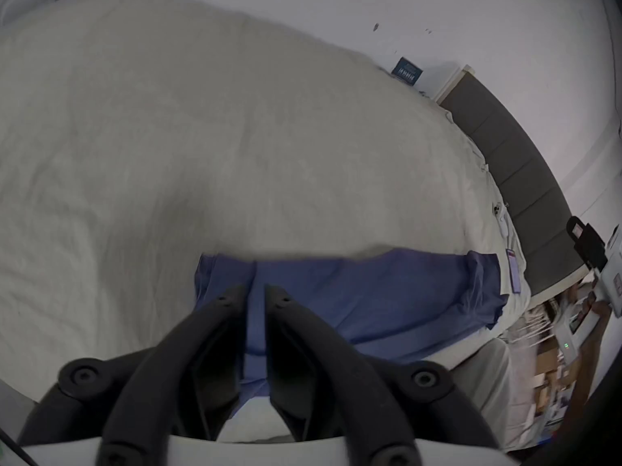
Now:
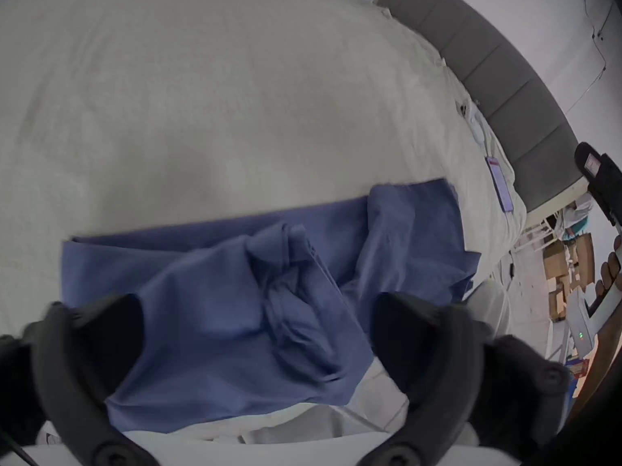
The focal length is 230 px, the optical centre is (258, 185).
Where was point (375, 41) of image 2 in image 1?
[444, 147]
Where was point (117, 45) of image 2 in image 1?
[301, 107]
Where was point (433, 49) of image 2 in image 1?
[481, 155]
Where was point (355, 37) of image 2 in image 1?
[433, 143]
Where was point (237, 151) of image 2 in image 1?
[389, 219]
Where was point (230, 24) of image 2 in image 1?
[367, 117]
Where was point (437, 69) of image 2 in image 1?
[482, 174]
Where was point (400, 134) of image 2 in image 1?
[457, 225]
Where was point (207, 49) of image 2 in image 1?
[361, 137]
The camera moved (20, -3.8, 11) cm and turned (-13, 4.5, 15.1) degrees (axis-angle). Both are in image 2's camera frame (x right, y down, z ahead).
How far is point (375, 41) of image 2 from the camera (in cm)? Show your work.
Match in image 1: (444, 147)
Lens distortion: too large to triangulate
Estimated depth ≈ 48.2 cm
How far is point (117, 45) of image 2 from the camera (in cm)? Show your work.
Match in image 1: (301, 107)
Lens distortion: too large to triangulate
Estimated depth ≈ 25.1 cm
